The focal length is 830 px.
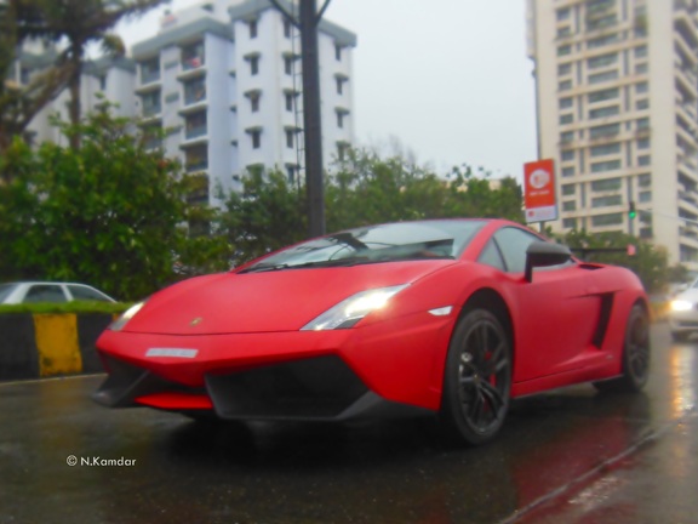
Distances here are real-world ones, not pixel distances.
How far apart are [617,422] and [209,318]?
7.84 feet

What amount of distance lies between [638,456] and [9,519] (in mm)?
2624

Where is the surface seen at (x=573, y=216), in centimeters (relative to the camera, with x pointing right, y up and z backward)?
(1890, 382, -7002)

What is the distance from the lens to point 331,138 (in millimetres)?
57558

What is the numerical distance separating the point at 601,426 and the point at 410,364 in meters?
1.56

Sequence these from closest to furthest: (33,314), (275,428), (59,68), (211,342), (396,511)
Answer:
1. (396,511)
2. (211,342)
3. (275,428)
4. (33,314)
5. (59,68)

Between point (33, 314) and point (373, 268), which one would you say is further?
point (33, 314)

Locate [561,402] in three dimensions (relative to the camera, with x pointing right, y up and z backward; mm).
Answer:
(1417, -933, -5549)

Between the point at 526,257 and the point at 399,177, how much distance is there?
128 feet

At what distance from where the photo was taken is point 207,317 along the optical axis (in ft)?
12.6

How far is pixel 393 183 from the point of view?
39.0 m

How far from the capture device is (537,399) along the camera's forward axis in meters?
5.63

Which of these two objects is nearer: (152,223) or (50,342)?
(50,342)

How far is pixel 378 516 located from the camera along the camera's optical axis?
2.86 m

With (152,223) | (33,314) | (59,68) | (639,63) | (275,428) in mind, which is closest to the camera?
(275,428)

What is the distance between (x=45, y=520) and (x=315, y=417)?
110 centimetres

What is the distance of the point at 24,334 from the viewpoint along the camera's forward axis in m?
9.05

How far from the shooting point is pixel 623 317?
5.62 meters

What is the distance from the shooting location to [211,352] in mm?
3548

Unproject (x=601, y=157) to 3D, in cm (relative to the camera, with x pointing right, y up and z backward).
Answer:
(2156, 895, -7110)

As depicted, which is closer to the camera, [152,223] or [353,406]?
[353,406]

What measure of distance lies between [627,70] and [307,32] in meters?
55.9

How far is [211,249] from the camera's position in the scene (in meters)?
19.6
